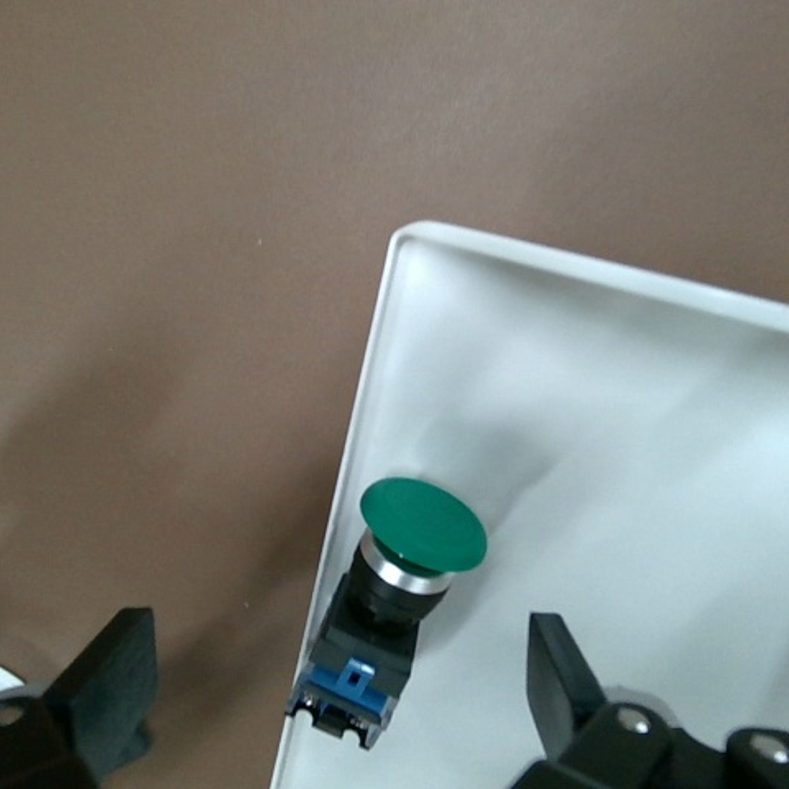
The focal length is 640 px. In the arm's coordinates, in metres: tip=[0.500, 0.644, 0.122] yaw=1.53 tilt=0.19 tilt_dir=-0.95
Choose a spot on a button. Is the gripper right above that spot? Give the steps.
Button: at (393, 617)
Spot straight below the gripper: (364, 578)
Gap right in the picture ≈ 0.009 m
Gap up in the picture ≈ -0.014 m
Picture right, in the arm's axes = (cos(yaw), sin(yaw)) = (cos(1.53), sin(1.53)) = (0.041, 0.999)
Picture up, in the arm's axes = (-sin(yaw), cos(yaw)) = (-0.999, 0.041)
Move = gap right * picture right + gap up * picture up = 0.009 * (0.041, 0.999) + (-0.014) * (-0.999, 0.041) = (0.014, 0.008) m
Target = tip + move = (0.500, 0.644) + (0.014, 0.008) = (0.514, 0.652) m
Length of the move = sqrt(0.014^2 + 0.008^2) = 0.016 m
Lined up (within 0.02 m)? 0.016 < 0.02, so yes
